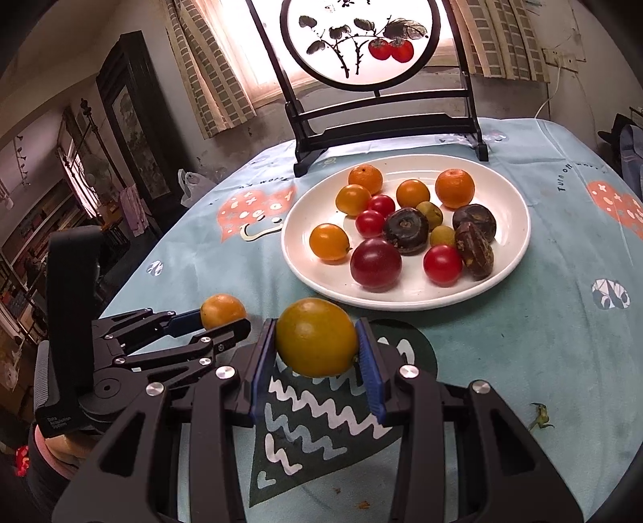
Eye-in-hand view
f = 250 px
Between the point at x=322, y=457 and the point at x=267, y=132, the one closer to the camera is the point at x=322, y=457.
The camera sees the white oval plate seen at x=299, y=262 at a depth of 8.8 inches.
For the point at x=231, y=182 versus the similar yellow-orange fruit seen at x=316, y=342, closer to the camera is the similar yellow-orange fruit seen at x=316, y=342.
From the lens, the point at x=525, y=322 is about 5.1 inches away.
